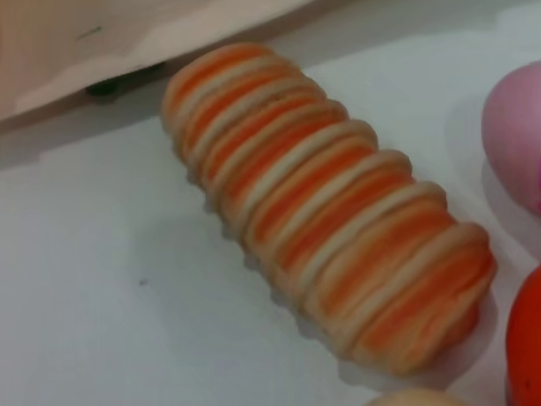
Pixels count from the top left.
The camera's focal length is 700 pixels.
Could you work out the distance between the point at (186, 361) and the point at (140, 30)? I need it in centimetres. Straight line: 13.6 cm.
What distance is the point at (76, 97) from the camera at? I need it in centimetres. Somewhere near 31.7 cm.
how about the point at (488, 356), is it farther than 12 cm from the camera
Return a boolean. true
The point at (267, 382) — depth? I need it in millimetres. Roughly 238 mm from the viewpoint.
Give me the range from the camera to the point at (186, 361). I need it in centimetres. 24.5 cm, roughly.
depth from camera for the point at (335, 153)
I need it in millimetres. Approximately 239 mm.
